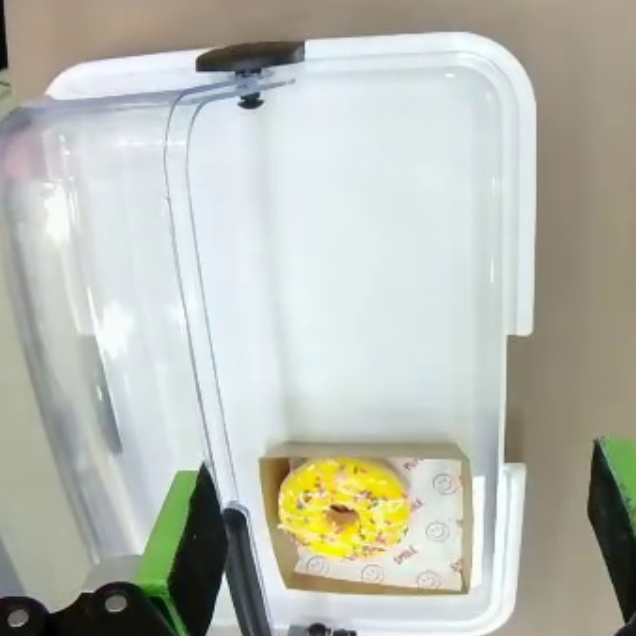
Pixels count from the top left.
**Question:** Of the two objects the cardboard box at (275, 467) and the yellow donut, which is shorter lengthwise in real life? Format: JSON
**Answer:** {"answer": "yellow donut"}

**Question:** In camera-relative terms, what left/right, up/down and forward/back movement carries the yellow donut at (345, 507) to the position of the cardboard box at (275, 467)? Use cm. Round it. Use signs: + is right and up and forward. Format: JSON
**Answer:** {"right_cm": -5, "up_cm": 3, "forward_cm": 0}

